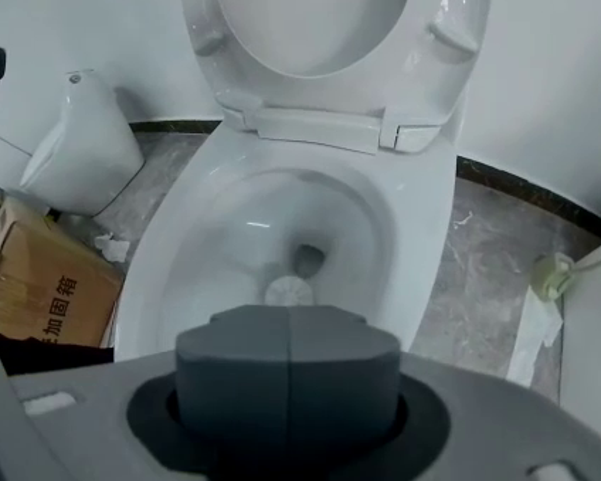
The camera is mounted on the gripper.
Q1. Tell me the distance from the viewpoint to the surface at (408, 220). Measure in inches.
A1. The surface at (408, 220) sits about 8.7 in away.

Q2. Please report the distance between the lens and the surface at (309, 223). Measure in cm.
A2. 44.6 cm from the camera.

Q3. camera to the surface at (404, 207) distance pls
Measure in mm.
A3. About 227 mm.

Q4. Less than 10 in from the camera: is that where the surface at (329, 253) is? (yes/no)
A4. no

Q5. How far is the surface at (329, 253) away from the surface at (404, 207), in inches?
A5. roughly 9.4 in

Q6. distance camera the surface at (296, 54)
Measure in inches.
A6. Estimated at 9.6 in.

